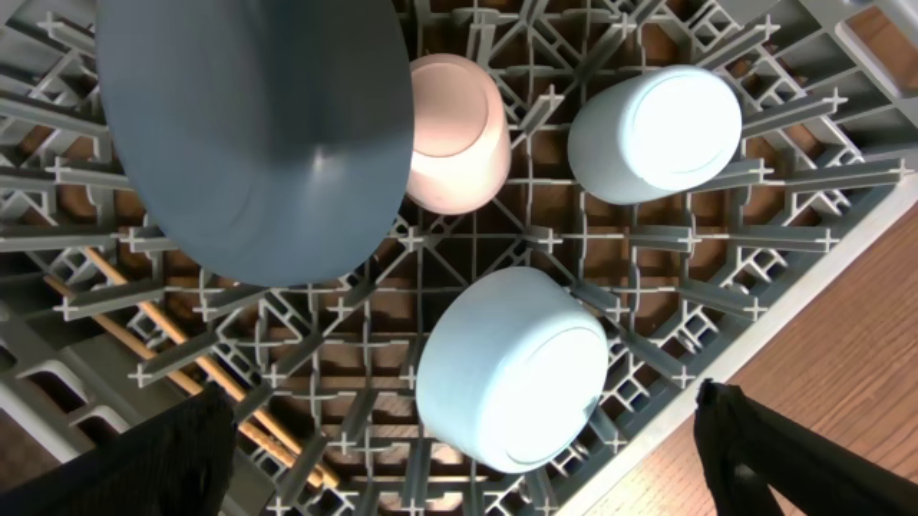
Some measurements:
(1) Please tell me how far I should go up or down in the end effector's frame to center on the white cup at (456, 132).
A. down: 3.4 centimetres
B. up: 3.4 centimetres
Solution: B
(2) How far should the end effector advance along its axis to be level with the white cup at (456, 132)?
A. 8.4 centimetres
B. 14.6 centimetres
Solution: B
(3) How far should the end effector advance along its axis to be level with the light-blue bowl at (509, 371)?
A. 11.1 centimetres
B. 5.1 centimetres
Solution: A
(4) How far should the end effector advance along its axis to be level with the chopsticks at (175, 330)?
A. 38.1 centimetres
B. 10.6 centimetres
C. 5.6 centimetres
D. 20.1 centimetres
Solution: D
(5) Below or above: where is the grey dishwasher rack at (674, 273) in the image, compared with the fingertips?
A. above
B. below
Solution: A
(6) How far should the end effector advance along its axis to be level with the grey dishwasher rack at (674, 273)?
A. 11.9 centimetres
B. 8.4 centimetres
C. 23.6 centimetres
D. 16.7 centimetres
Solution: C
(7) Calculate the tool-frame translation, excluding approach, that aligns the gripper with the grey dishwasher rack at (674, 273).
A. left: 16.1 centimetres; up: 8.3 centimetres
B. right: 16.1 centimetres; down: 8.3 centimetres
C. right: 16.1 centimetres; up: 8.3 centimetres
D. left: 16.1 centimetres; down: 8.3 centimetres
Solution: B
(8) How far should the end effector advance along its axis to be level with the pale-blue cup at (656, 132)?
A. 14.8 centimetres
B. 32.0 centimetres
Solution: A
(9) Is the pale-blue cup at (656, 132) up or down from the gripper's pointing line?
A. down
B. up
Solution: B
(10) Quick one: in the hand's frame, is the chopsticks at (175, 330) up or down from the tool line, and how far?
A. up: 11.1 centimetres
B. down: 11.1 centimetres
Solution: B
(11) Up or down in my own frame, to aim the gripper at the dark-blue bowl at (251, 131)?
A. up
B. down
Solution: A
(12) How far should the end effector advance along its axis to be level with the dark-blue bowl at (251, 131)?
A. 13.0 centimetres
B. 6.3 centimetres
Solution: A
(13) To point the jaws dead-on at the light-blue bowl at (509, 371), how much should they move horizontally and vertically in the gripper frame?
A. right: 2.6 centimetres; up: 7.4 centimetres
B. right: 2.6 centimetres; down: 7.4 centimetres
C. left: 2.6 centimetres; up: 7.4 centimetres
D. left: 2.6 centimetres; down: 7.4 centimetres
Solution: B
